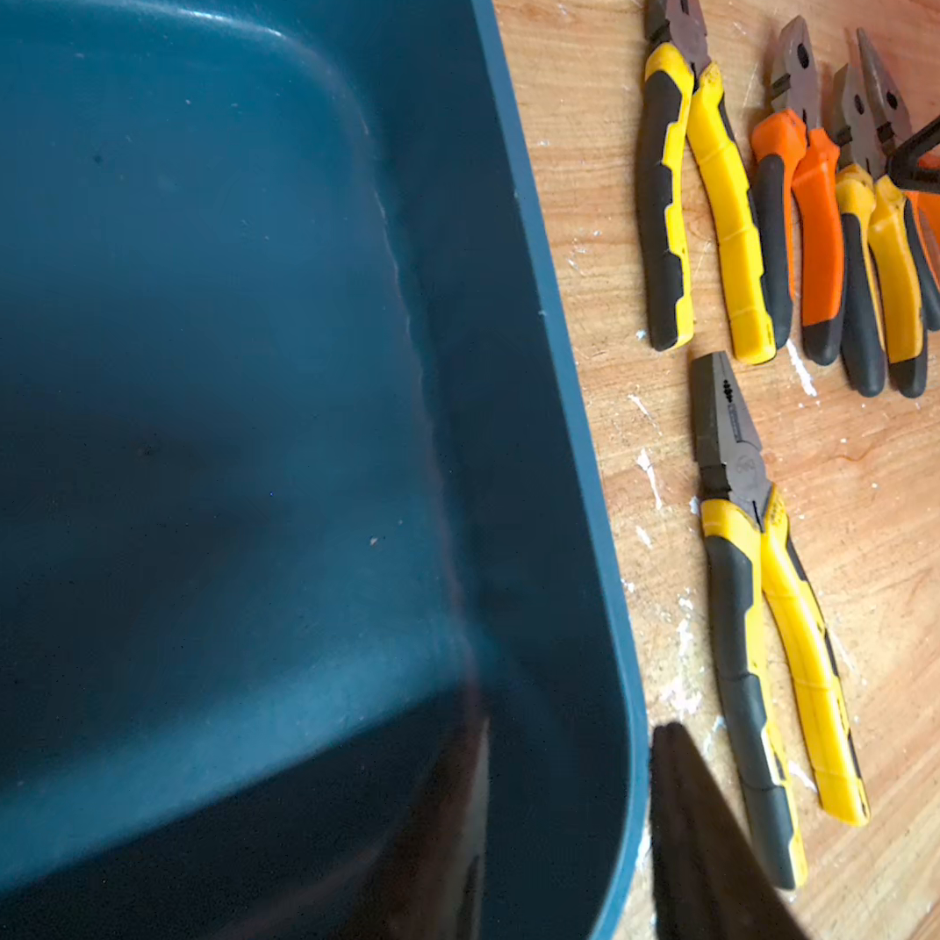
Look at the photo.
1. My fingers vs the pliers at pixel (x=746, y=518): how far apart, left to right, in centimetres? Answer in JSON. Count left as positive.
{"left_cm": -7.1}
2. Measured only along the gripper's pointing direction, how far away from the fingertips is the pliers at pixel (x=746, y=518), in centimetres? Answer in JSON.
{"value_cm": 11.7}
